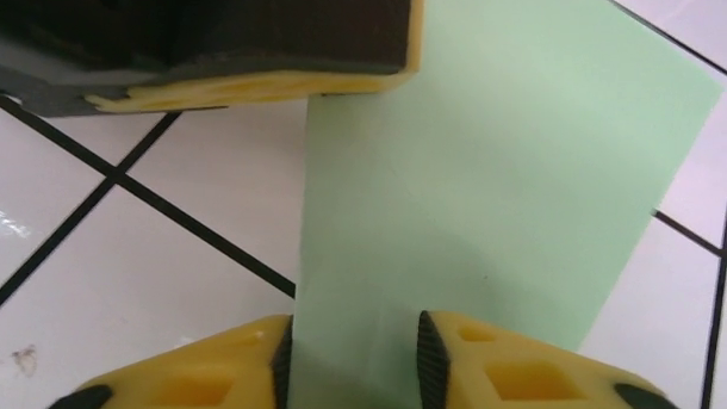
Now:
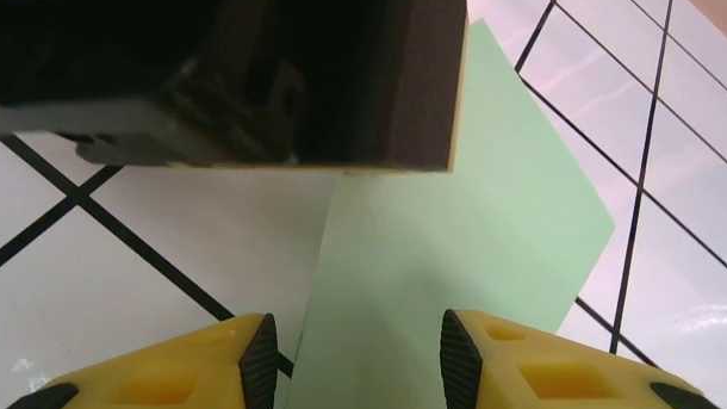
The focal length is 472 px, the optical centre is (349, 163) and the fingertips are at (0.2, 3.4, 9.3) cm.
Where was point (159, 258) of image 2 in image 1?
[205, 230]
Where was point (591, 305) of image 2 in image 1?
[683, 223]
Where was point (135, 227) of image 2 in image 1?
[174, 199]
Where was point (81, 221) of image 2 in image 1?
[122, 200]
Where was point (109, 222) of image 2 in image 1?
[148, 197]
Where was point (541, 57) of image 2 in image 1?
out of view
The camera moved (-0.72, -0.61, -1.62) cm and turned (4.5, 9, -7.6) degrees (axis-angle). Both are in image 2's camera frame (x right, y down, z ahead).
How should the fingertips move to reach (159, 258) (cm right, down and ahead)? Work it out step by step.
Match in image 1: (205, 230)
Lens distortion: small
Corrected for the turn = (205, 230) rotated by (-4.5, -9, 7.6) degrees = (106, 247)
Parallax in x = 106 - 159 = -53 px
Pixels from centre = 106 - 349 = -243 px
Depth = (focal length · move right - pixels from centre · move ahead) / parallax = (472 · (-0.72) - (-243) · (-1.62)) / (-53) = (-339.84 - 393.66) / (-53) = -733.5 / (-53) = 13.8 cm
Right of the camera = (x - centre x) · depth / focal length = (159 - 349) · 13.8 / 472 = -5.6 cm
Down from the camera = (y - centre y) · depth / focal length = (258 - 163) · 13.8 / 472 = 2.8 cm
From the fingertips = (right, down, depth) - fingertips = (-5.6, 2.8, 13.8) - (0.2, 3.4, 9.3) = (-5.8, -0.6, 4.5) cm
Between the fingers? no
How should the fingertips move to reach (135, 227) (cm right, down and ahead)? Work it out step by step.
Match in image 1: (174, 199)
Lens distortion: small
Corrected for the turn = (174, 199) rotated by (-4.5, -9, 7.6) degrees = (76, 210)
Parallax in x = 76 - 135 = -59 px
Pixels from centre = 76 - 349 = -273 px
Depth = (focal length · move right - pixels from centre · move ahead) / parallax = (472 · (-0.72) - (-273) · (-1.62)) / (-59) = (-339.84 - 442.26) / (-59) = -782.1 / (-59) = 13.3 cm
Right of the camera = (x - centre x) · depth / focal length = (135 - 349) · 13.3 / 472 = -6.0 cm
Down from the camera = (y - centre y) · depth / focal length = (227 - 163) · 13.3 / 472 = 1.8 cm
From the fingertips = (right, down, depth) - fingertips = (-6.0, 1.8, 13.3) - (0.2, 3.4, 9.3) = (-6.2, -1.6, 4.0) cm
Between the fingers? no
